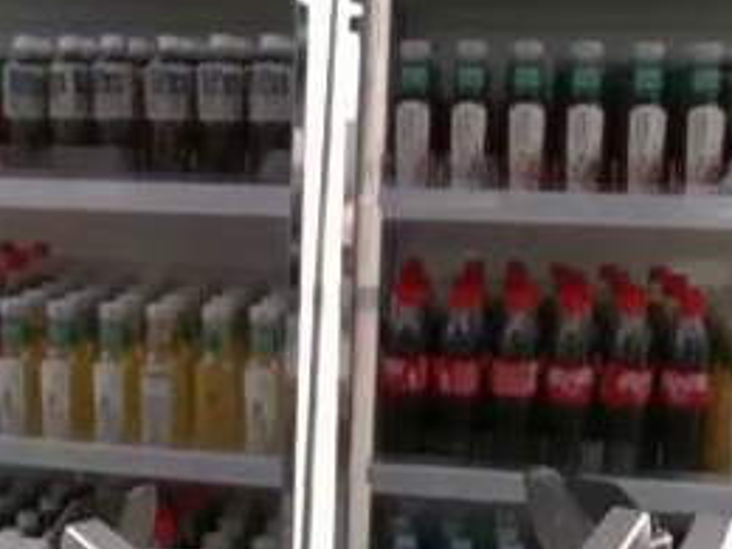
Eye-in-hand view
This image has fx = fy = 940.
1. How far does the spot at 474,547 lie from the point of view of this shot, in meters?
1.333 meters
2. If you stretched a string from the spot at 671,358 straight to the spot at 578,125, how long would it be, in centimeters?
31.5 centimeters
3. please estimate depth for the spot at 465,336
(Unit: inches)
47.8 inches
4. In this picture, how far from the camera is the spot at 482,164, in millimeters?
1227 millimeters
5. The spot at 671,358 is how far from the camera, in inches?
46.5 inches
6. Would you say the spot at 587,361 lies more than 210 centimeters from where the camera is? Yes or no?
no
